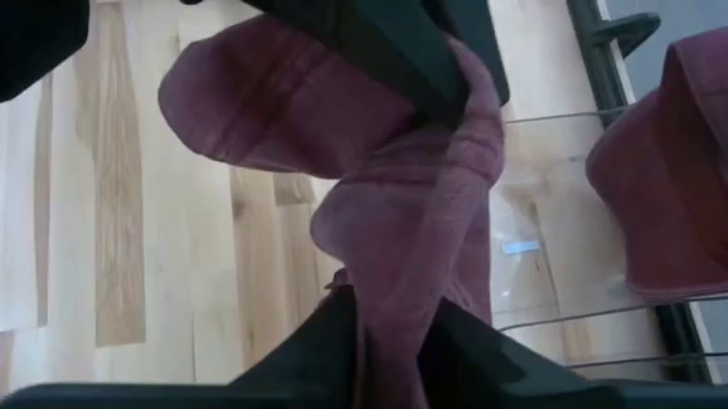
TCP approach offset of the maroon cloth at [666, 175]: 0.23 meters
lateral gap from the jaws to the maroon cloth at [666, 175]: Right: 0.26 meters
